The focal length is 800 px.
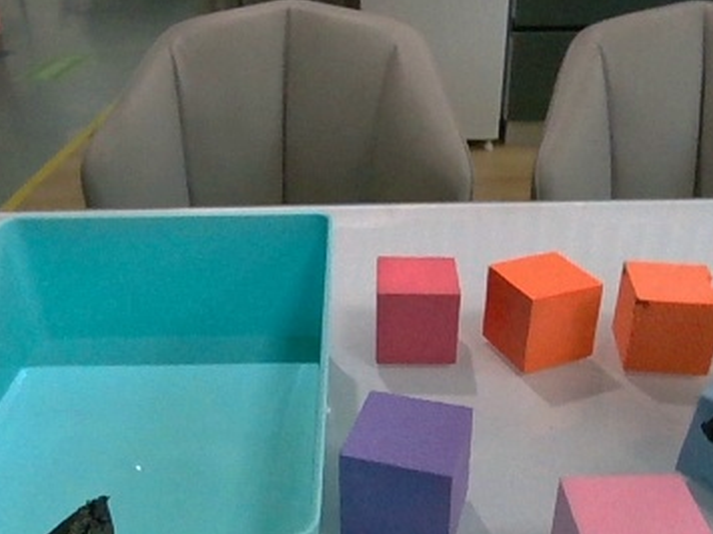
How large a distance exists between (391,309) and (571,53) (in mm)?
641

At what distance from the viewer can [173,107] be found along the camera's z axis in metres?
1.030

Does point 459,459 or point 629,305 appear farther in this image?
point 629,305

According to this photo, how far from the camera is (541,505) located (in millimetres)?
452

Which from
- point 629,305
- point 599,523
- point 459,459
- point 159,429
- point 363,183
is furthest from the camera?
point 363,183

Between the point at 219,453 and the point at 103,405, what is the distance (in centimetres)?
10.0

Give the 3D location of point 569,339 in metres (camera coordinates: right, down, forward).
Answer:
(0.152, 0.052, 0.571)

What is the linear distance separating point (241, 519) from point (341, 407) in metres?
0.124

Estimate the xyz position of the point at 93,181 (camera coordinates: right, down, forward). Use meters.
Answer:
(-0.319, -0.103, 0.970)

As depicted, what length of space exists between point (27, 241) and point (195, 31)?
0.556 metres

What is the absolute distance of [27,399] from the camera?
54.4cm

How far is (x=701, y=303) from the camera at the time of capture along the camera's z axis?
539 mm

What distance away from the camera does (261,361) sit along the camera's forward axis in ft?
1.908

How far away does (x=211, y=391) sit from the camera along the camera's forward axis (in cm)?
55.1

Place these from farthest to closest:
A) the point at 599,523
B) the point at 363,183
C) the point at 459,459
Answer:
the point at 363,183 > the point at 459,459 > the point at 599,523

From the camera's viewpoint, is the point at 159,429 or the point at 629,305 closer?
the point at 159,429

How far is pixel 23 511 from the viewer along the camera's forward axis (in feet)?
1.463

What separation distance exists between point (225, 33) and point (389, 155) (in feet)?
0.886

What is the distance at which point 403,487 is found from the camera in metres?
0.390

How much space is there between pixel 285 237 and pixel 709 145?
0.737m

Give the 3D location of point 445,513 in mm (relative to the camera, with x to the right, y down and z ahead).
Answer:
(44, 123, 391)

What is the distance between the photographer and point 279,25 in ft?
3.481

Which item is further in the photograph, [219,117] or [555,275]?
[219,117]
